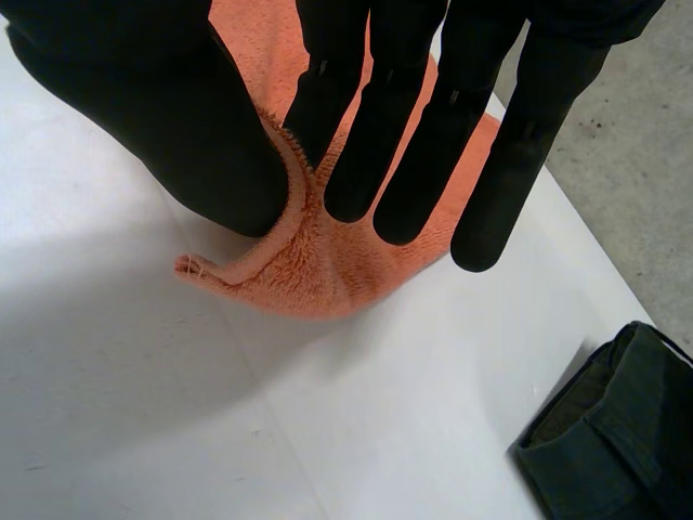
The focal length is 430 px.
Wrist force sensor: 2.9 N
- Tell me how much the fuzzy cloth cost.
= Can't tell from the photo.
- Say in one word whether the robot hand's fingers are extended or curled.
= Extended
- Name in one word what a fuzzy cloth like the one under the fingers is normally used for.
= Cleaning
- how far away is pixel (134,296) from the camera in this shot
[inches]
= 5.8
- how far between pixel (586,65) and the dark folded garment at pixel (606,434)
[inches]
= 6.9
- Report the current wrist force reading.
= It reads 2.9 N.
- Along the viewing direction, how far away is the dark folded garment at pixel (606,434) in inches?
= 7.8
